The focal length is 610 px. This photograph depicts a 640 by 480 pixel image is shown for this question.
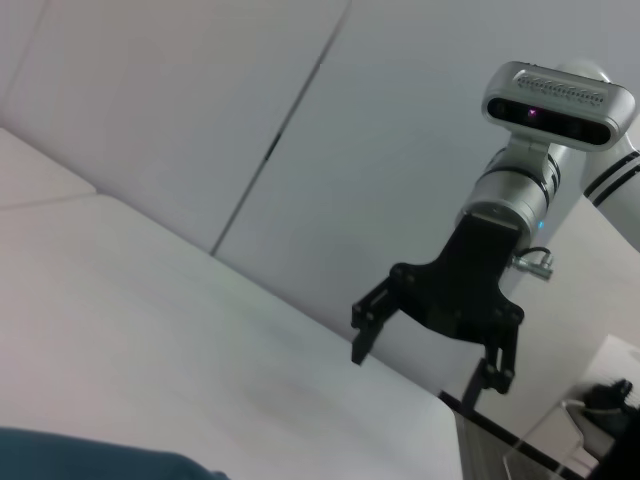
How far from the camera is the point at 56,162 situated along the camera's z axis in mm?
885

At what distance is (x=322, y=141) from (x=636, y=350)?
84.68 inches

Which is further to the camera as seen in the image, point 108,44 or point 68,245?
point 108,44

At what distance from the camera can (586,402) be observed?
2.497m

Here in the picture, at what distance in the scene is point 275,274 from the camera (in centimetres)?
84.4

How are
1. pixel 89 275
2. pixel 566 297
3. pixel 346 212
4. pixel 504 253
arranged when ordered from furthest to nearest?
pixel 566 297 > pixel 346 212 > pixel 89 275 > pixel 504 253

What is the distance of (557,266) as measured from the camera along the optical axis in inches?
96.12

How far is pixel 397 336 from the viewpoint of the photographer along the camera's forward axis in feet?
2.709

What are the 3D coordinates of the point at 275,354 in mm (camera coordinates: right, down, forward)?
(-42, 124, 678)

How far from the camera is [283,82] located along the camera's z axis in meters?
0.795

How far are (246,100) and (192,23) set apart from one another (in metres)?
0.122

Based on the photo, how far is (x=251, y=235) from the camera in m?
0.841

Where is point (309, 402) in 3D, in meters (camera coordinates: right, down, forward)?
(-0.004, 0.162, 0.620)

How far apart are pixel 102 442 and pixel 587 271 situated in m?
2.361

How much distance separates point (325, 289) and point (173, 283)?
0.720 ft

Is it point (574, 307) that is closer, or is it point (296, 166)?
point (296, 166)

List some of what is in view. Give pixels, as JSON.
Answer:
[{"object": "shirt", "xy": [91, 468]}]

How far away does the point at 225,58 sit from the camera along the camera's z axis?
0.806 metres
